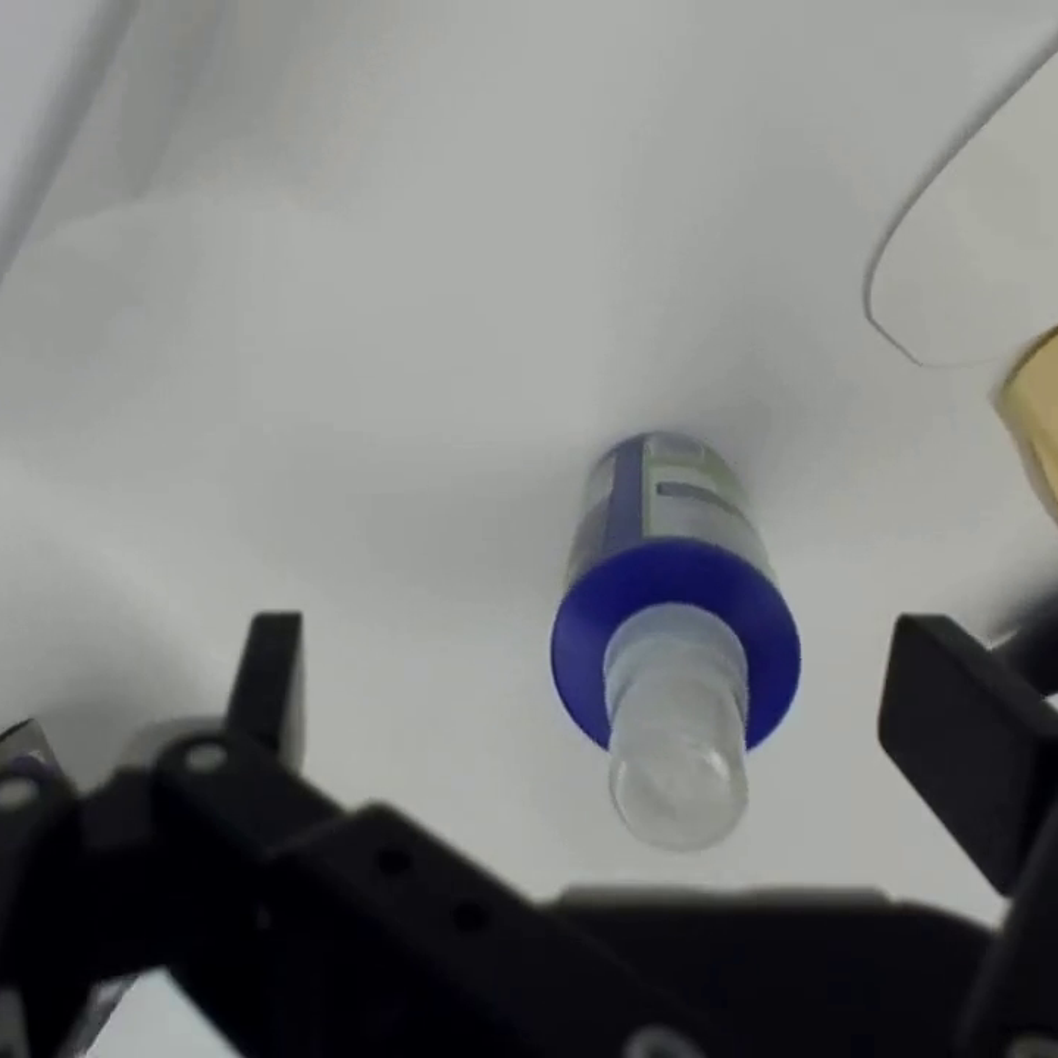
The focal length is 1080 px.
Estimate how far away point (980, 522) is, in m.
0.34
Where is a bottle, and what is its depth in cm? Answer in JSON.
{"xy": [678, 629], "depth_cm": 21.2}
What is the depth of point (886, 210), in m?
0.32
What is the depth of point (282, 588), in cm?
39.4
